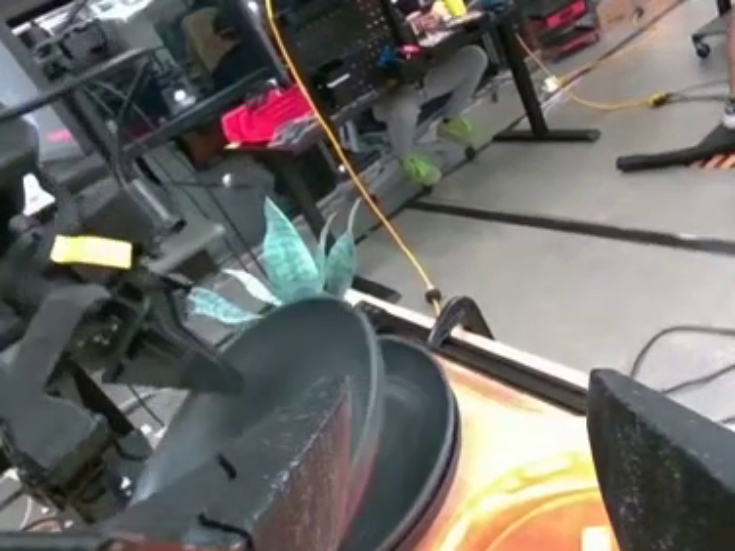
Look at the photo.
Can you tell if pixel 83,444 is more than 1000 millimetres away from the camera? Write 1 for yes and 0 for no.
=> 0
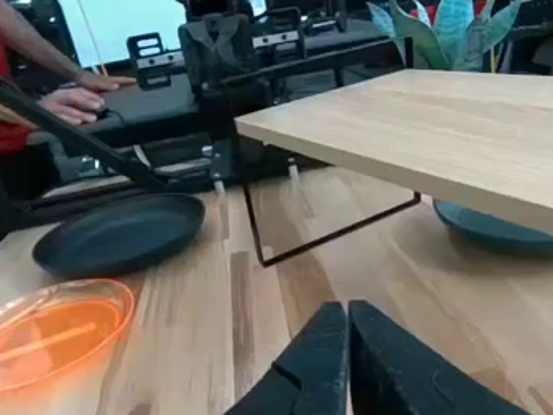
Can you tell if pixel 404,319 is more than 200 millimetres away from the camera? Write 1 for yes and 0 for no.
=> 1
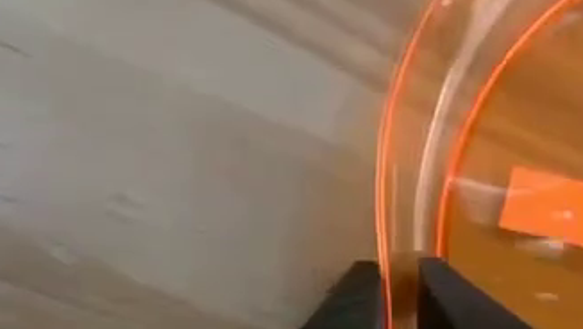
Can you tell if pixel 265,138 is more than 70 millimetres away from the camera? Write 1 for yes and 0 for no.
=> 1
